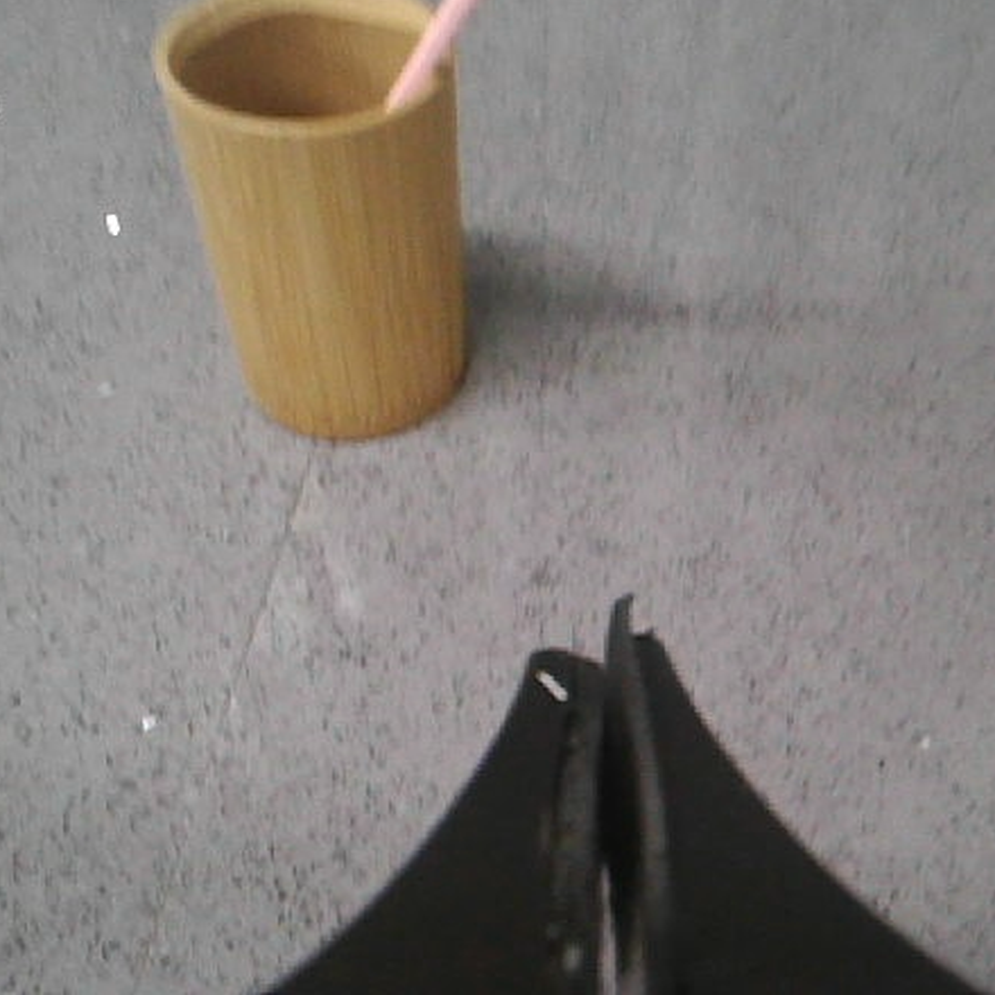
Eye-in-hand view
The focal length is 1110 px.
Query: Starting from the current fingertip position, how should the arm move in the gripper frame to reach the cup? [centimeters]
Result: 7 left; 2 up; 21 forward
